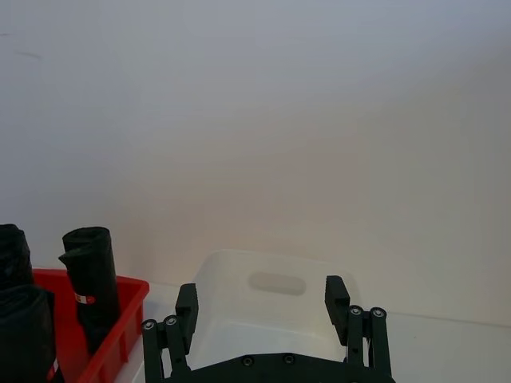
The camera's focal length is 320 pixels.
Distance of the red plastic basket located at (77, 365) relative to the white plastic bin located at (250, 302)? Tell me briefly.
roughly 223mm

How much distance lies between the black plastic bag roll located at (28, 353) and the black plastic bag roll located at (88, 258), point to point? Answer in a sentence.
They're about 107mm apart.

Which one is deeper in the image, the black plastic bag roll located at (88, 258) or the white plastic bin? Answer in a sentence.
The farther one is the white plastic bin.

